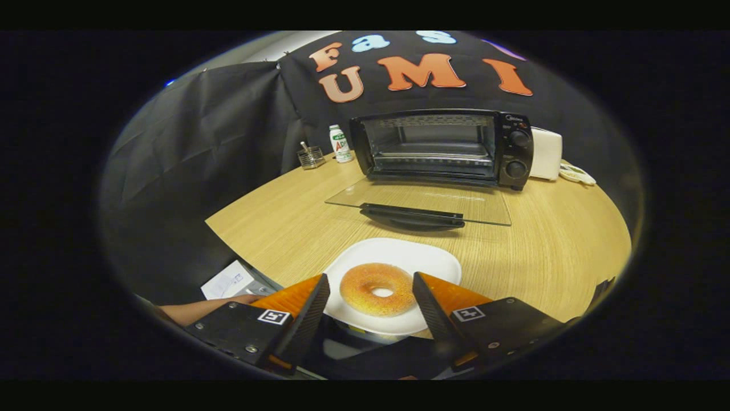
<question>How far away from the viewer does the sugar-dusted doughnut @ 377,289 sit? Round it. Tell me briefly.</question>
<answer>Approximately 7 inches.</answer>
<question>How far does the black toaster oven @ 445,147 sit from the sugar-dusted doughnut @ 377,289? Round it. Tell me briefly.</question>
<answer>About 15 inches, straight-line.</answer>
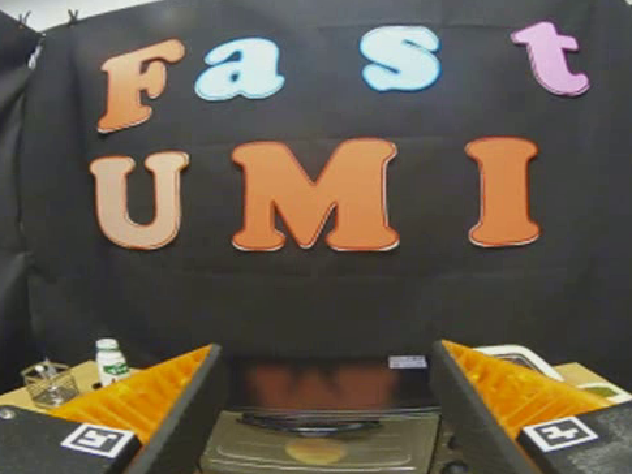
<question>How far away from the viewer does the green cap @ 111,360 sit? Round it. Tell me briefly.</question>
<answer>Approximately 24 inches.</answer>
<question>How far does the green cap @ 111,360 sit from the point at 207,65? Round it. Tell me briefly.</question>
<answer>About 32 inches, straight-line.</answer>
